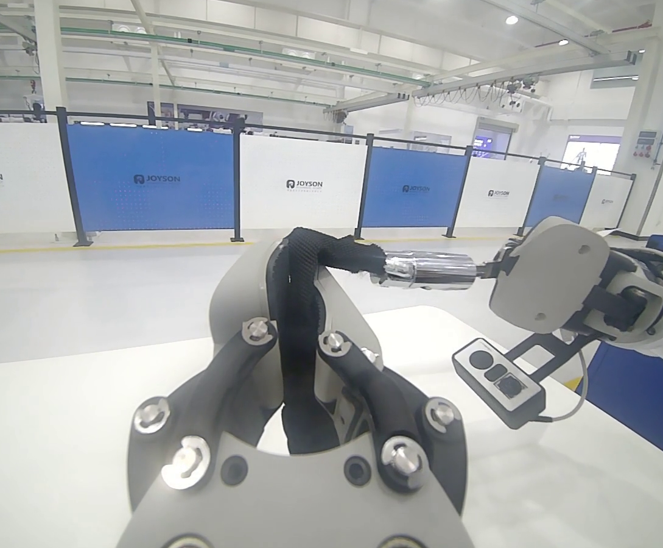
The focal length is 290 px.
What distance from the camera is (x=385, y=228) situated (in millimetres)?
3748

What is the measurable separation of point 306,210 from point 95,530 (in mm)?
3235

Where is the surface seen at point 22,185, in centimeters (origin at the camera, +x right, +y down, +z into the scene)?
(-274.6, -78.7, 217.8)

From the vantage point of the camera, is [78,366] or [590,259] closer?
[590,259]

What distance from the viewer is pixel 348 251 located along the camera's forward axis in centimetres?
12.8

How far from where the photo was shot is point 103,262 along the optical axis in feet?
7.450

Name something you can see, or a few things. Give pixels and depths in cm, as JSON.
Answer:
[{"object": "silver lock cylinder", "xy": [434, 270], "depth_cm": 15.0}]

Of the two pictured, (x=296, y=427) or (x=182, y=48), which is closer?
(x=296, y=427)

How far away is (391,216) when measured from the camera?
143.69 inches

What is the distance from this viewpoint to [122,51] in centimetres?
408.0

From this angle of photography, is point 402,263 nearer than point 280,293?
No

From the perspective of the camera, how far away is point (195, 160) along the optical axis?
2663mm

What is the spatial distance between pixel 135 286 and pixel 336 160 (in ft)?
7.578

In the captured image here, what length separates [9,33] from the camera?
3.147 metres

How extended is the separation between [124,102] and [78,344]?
4.956 metres

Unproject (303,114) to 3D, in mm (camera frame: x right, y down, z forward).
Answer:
(-556, -3221, 5767)

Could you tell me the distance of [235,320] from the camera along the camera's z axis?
106 millimetres

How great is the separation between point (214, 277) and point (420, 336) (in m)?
2.020
